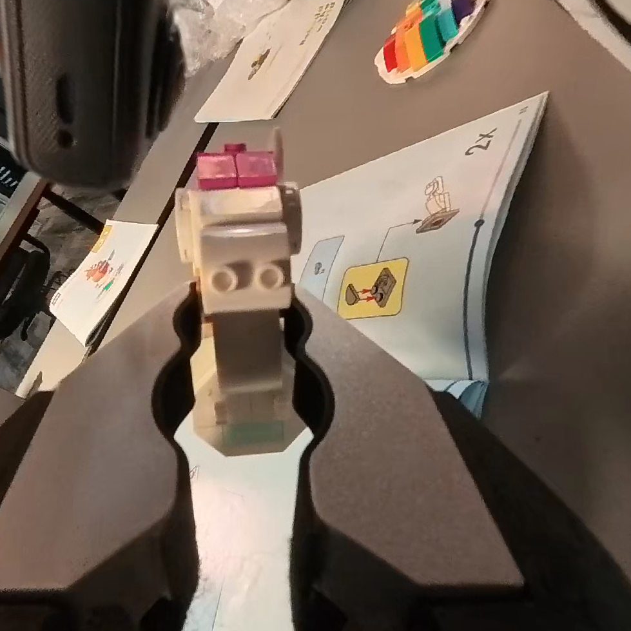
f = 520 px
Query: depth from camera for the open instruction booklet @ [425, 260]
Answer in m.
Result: 0.193 metres
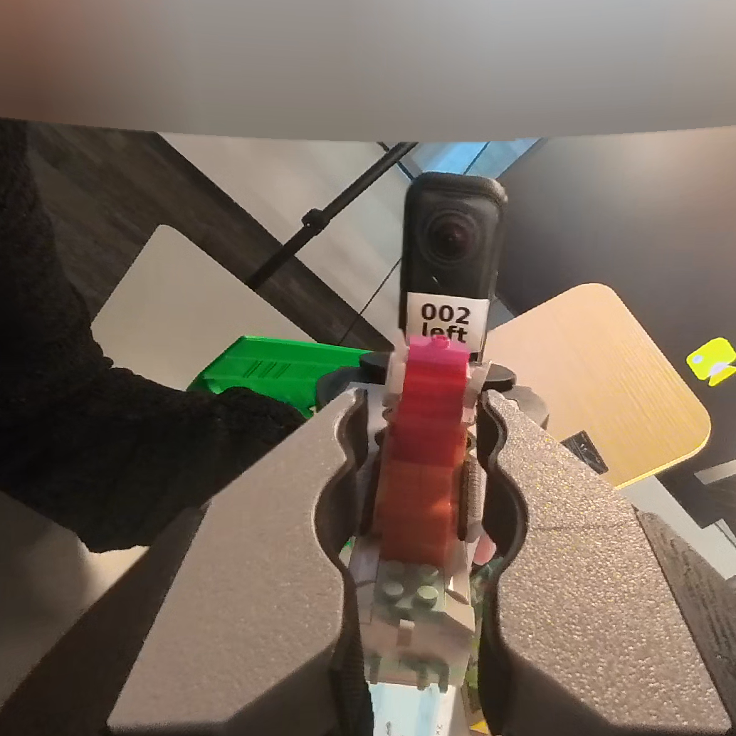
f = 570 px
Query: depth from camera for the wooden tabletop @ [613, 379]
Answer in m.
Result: 0.746 metres
